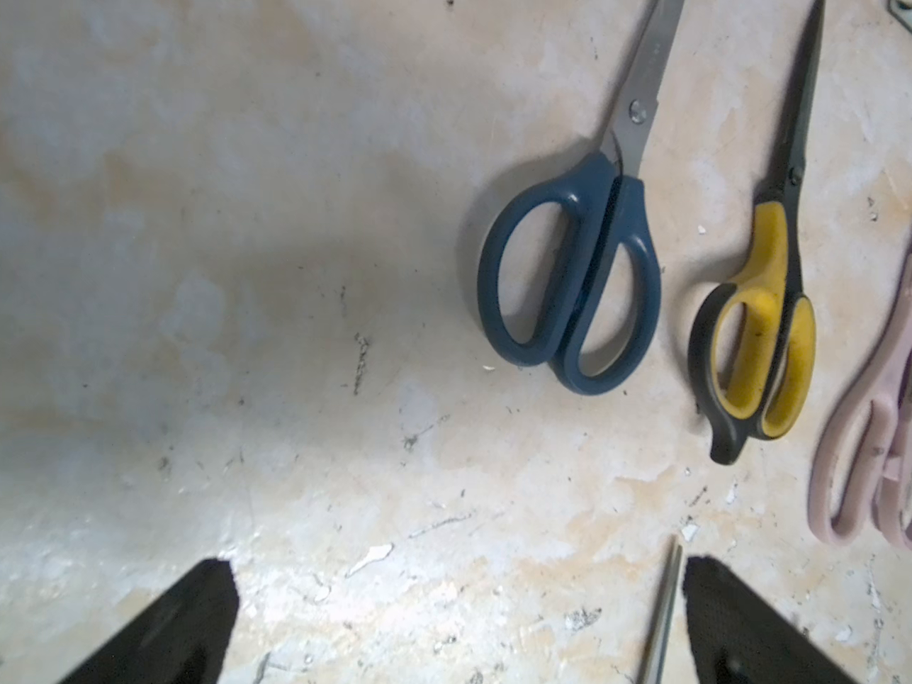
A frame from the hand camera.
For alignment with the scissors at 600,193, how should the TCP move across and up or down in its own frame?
0.041 m right; 0.051 m up.
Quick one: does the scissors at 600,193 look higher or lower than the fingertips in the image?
Higher.
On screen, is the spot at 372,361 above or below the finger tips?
Above.
